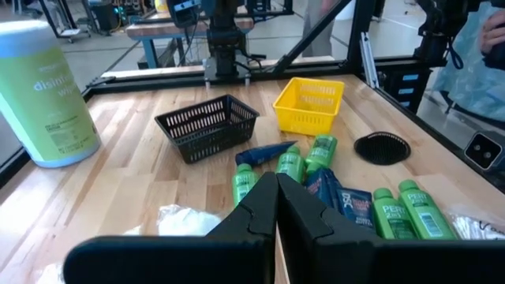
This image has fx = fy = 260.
If the robot was trying to centre the black disc, did its aim overshoot to the right?
no
In the picture, is moving to the black disc from the centre a move away from or towards the right edge?
towards
For an observer way out past the green bottle at pixel (432, 228) and the black disc, facing the camera, which would be the background object, the black disc or the green bottle at pixel (432, 228)?
the green bottle
If you had to nudge the green bottle at pixel (432, 228) into the gripper's reach, which direction, right or left, in the camera frame would you nudge it?
left
Which half of the frame is the worse place to drop a tool that must not touch the green bottle at pixel (432, 228), left or right?
right
